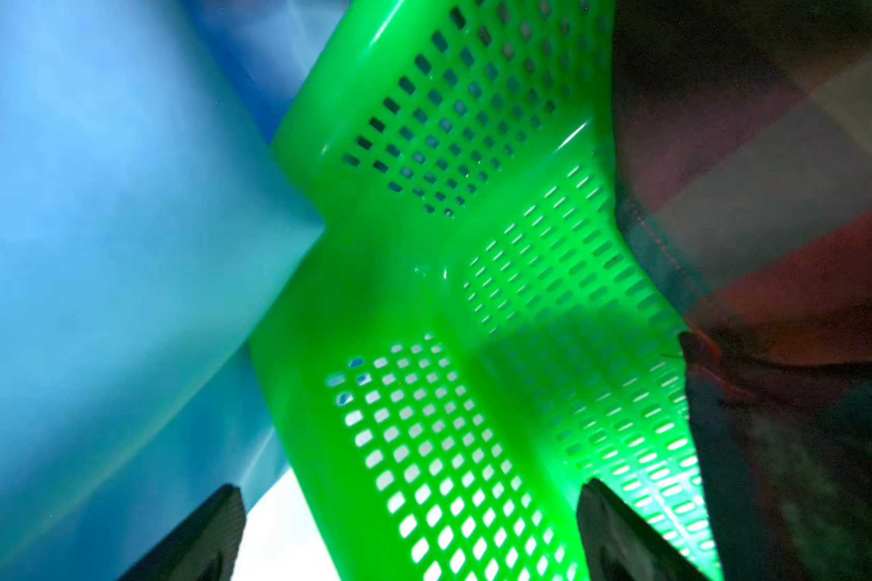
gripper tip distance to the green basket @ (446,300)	12.1 centimeters.
